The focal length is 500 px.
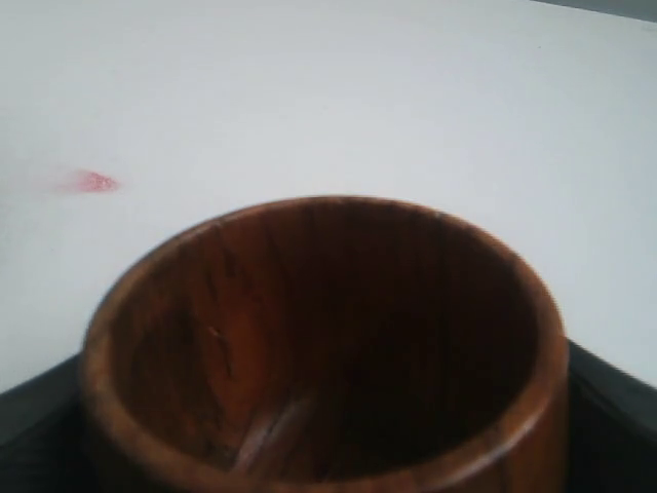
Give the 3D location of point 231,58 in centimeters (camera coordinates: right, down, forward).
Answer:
(-5.6, -9.8, 29.5)

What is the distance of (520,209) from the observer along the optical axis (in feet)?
0.768

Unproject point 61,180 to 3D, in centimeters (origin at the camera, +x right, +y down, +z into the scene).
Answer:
(-10.8, -1.9, 20.8)

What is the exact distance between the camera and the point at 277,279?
0.379 ft

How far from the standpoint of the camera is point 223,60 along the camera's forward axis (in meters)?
0.291

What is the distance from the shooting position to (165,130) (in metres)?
0.239

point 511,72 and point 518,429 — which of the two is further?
point 511,72

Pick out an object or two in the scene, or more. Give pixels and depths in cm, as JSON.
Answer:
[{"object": "cup", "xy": [329, 340], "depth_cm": 12.2}]

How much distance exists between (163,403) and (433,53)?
296 mm

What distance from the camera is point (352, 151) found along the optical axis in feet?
0.814

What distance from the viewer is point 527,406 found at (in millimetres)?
67

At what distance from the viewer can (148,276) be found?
94mm

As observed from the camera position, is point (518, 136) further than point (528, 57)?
No

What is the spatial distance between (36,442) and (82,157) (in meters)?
0.173

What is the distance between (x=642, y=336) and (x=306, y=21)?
0.882ft

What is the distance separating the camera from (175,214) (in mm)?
203

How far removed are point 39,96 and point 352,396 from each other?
0.704ft

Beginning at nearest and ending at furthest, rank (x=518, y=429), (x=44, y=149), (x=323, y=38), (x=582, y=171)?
(x=518, y=429) < (x=44, y=149) < (x=582, y=171) < (x=323, y=38)
